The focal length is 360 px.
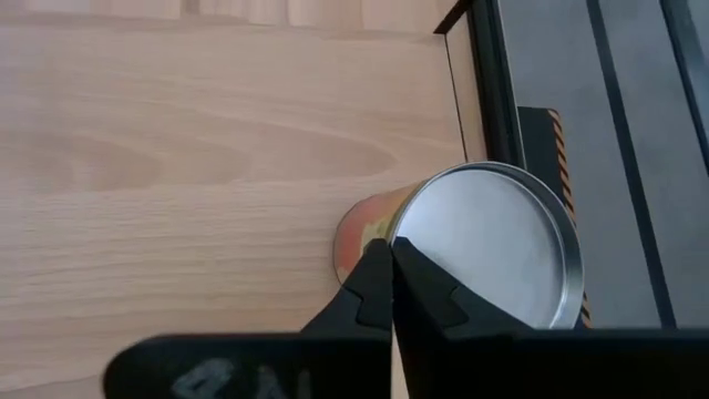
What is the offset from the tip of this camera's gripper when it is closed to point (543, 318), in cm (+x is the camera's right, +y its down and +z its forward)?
(5.5, 2.3, 1.5)

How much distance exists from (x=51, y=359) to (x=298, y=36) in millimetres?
222

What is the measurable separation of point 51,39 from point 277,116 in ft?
0.421

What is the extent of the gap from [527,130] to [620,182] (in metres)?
0.478

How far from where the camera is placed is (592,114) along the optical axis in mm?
1523

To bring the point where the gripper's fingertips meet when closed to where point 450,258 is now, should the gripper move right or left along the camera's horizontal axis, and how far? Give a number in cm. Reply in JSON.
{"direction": "right", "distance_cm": 2.1}

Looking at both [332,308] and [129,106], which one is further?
[129,106]

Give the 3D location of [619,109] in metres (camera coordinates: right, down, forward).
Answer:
(1.163, -0.390, 1.571)

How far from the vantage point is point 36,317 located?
17.3cm

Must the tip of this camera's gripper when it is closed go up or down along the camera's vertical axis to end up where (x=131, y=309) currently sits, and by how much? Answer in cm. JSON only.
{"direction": "down", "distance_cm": 3.9}

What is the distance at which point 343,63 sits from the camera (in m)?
0.239

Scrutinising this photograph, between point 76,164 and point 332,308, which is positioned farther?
point 76,164

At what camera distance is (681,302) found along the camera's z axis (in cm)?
144.5

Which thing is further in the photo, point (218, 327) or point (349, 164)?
point (349, 164)

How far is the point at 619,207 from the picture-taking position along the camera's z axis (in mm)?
1460

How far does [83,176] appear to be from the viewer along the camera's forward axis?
189 mm

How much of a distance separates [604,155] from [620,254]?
407 mm

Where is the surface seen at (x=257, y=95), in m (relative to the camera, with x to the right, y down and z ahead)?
(-0.060, -0.063, 0.221)

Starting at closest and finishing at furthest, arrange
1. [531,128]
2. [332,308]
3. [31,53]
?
1. [332,308]
2. [31,53]
3. [531,128]

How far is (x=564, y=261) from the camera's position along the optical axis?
130 millimetres

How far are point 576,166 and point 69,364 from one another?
1.650 metres

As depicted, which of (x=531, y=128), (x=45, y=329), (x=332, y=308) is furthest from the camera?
(x=531, y=128)

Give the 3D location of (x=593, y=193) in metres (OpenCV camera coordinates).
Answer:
(0.957, -0.019, 1.440)

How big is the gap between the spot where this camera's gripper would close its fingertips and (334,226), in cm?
11.0

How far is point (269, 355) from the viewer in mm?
34

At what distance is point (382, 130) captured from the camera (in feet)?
0.776

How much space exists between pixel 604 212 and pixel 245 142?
63.90 inches
